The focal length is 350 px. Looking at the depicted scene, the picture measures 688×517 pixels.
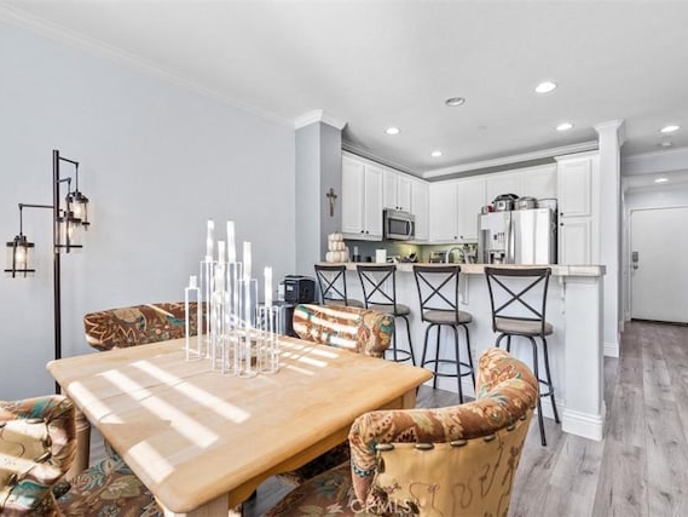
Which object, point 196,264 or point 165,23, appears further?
point 196,264

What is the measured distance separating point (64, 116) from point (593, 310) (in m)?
3.73

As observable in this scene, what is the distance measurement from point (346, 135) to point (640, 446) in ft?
13.0

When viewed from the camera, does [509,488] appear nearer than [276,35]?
Yes

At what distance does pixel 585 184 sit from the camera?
431 centimetres

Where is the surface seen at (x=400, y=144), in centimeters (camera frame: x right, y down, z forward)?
(77, -153, 474)

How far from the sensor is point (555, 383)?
2.49m

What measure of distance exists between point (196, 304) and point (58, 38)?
6.75 ft

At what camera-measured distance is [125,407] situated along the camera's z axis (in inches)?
39.2

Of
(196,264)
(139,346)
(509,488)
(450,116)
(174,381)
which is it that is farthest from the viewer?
(450,116)

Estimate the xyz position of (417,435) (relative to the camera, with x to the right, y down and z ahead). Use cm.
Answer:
(12, 29, 57)

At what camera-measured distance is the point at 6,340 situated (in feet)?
7.32

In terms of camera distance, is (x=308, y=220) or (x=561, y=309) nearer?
(x=561, y=309)

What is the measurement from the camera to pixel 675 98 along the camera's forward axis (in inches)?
129

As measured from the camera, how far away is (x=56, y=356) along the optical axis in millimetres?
2213

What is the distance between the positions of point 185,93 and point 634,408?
445 centimetres

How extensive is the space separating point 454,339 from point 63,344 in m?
2.90

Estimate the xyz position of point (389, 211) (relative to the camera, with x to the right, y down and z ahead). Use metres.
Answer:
(0.67, -0.68, 5.06)

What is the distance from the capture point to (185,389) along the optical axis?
113 centimetres

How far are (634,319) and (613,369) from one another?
158 inches

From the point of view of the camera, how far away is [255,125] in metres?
3.64

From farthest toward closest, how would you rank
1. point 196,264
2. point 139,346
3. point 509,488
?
1. point 196,264
2. point 139,346
3. point 509,488

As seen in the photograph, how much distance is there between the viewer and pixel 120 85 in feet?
8.93
